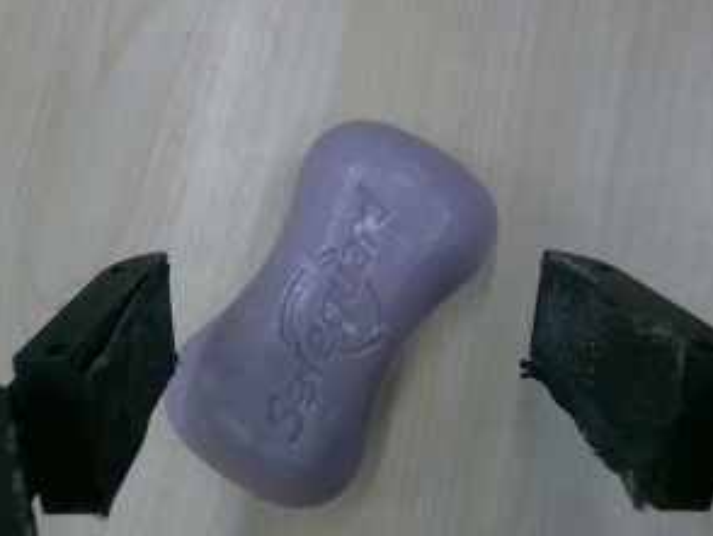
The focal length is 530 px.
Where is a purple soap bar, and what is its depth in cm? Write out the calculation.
Position in the image: (386, 238)
Endpoints: (227, 477), (429, 146)
Span in pixels = sqrt((429 - 227)^2 + (477 - 146)^2) = 388 px
Actual span ≈ 9.0 cm
Distance = focal length * actual span / span in pixels = 530 * 9.0 / 388 = 12.3 cm
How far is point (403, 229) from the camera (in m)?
0.118
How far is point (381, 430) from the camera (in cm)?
14.3
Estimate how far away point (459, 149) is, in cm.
15.2
